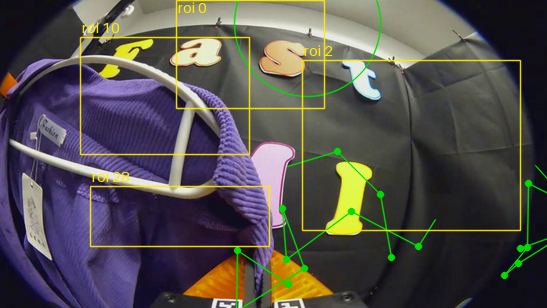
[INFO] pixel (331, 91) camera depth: 70.6cm
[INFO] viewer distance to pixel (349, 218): 59.1cm
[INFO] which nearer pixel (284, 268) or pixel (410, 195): Pixel (284, 268)
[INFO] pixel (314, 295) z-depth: 6.6cm
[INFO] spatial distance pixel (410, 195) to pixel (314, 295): 86.3cm
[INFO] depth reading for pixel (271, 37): 74.1cm
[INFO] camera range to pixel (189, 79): 61.4cm
